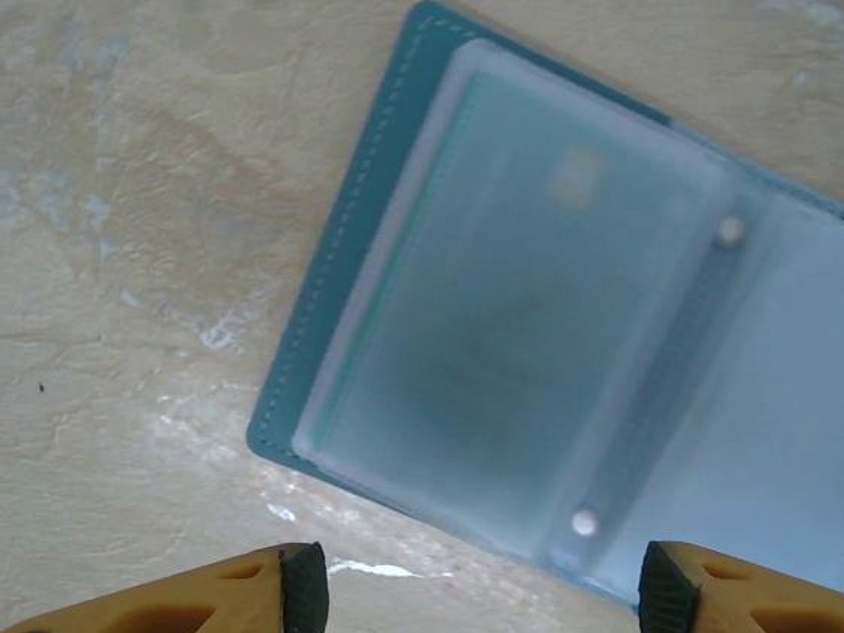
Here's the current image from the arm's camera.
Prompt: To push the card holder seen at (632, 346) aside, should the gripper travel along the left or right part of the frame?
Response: right

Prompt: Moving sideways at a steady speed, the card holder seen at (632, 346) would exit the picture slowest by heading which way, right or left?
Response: left

